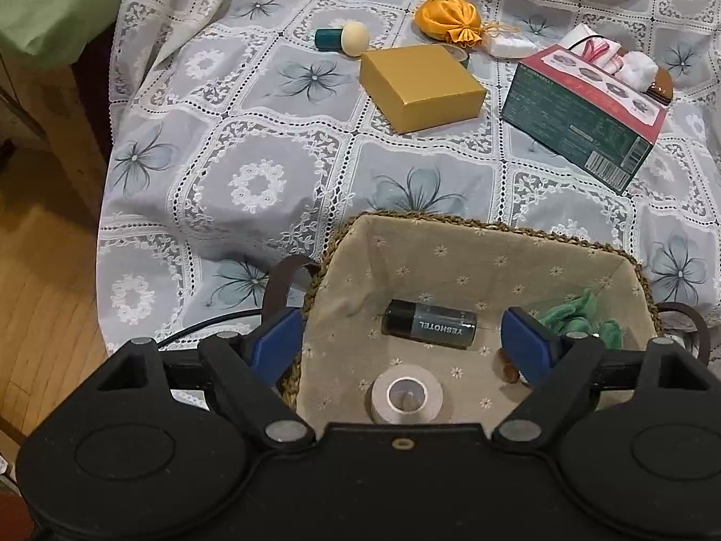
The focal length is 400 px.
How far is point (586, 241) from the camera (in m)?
0.29
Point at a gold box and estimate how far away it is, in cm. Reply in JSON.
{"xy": [422, 93], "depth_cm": 31.5}
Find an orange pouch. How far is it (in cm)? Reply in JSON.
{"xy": [446, 22], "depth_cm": 42.9}
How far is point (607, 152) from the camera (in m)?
0.31
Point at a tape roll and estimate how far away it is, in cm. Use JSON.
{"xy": [406, 399], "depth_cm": 25.7}
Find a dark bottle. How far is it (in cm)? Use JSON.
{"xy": [430, 324], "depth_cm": 29.5}
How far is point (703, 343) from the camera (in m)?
0.20
